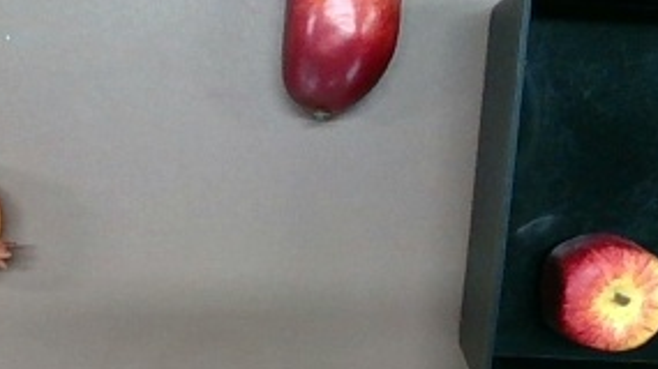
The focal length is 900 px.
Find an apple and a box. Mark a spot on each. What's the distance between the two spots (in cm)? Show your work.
Apple: at (603, 287), depth ≈ 50.9 cm
Box: at (633, 77), depth ≈ 53.6 cm
Offset across the image ≈ 13.1 cm
Depth offset = 53.6 - 50.9 = 2.7 cm
Straight-line distance = √(offset across the image² + depth offset²) = √(13.1² + 2.7²) = 13.4 cm
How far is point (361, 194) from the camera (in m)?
0.557
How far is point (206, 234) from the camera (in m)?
0.565
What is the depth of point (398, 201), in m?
0.558
